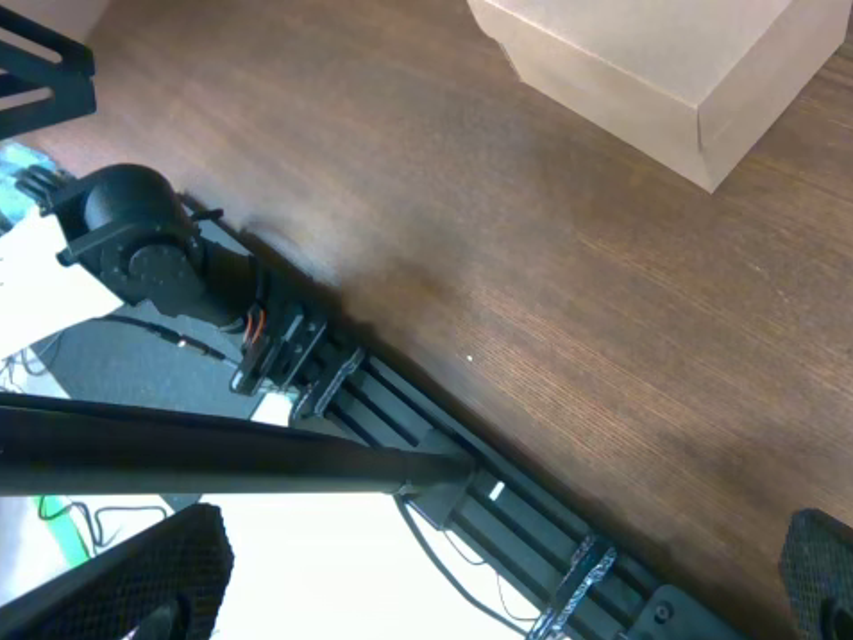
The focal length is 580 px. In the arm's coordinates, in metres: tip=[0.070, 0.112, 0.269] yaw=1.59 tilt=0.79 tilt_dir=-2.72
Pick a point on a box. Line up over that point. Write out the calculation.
Box: pixel (682, 72)
Where the gripper would land: (683, 504)
Offset right in the image ~ 0.027 m
Offset up in the image ~ 0.221 m
Image right, in the arm's axes = (cos(yaw), sin(yaw)) = (cos(1.59), sin(1.59)) = (-0.019, 1.000)
Image up, in the arm's axes = (-sin(yaw), cos(yaw)) = (-1.000, -0.019)
Move = offset right * image right + offset up * image up = 0.027 * (-0.019, 1.000) + 0.221 * (-1.000, -0.019) = (-0.222, 0.023) m
New position = tip + move = (0.070, 0.112) + (-0.222, 0.023) = (-0.152, 0.135) m
Length of the move = sqrt((-0.222)**2 + 0.023**2) = 0.223 m
Lined up before the move (within 0.02 m)? 0.223 >= 0.02, so no
